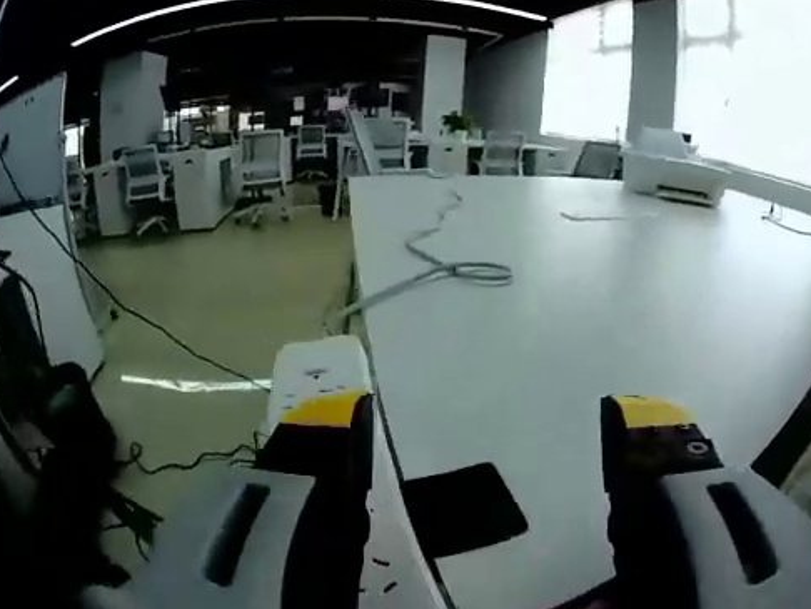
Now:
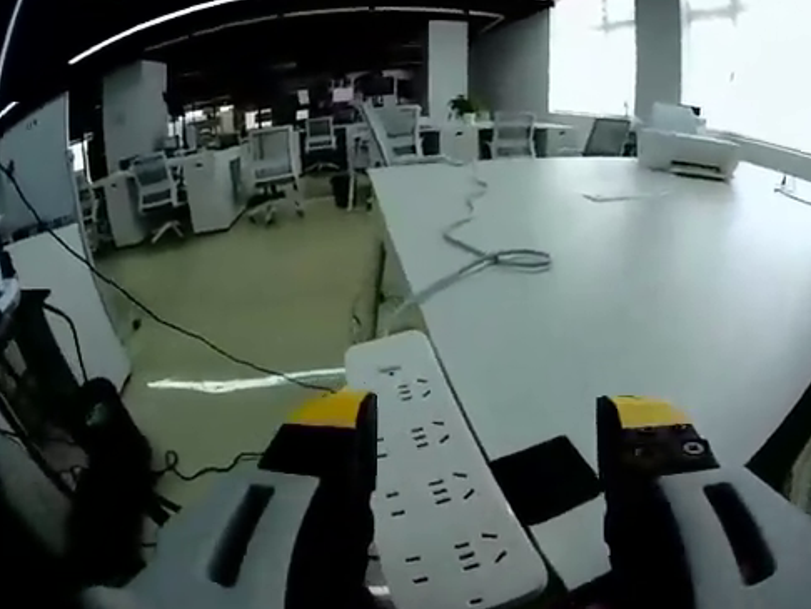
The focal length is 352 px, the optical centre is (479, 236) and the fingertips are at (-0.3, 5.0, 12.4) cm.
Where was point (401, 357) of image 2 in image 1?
[330, 361]
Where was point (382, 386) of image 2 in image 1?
[307, 388]
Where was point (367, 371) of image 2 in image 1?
[295, 372]
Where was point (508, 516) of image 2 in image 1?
[408, 543]
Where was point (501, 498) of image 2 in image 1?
[405, 522]
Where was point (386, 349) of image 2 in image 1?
[317, 351]
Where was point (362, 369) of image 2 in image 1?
[291, 370]
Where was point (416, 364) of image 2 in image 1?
[344, 369]
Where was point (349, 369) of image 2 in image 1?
[278, 370]
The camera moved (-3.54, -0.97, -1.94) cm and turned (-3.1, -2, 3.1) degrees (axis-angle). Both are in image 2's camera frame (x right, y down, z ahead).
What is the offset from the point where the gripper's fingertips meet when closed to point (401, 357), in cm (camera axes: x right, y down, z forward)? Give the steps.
Match in image 1: (330, 361)
Lens distortion: too large to triangulate
Estimated depth ≈ 25.8 cm
Right of the camera ≈ -6.1 cm
Down from the camera ≈ 9.5 cm
Offset = (right, down, depth) - fingertips = (-6.1, 9.5, 25.8) - (-0.3, 5.0, 12.4) = (-5.8, 4.5, 13.4) cm
Would closing now pinch that exact spot? no
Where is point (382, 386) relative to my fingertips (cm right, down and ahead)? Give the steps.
Match in image 1: (307, 388)
Lens distortion: too large to triangulate
Estimated depth ≈ 22.9 cm
Right of the camera ≈ -7.0 cm
Down from the camera ≈ 10.7 cm
Offset = (right, down, depth) - fingertips = (-7.0, 10.7, 22.9) - (-0.3, 5.0, 12.4) = (-6.7, 5.7, 10.5) cm
Would closing now pinch that exact spot? no
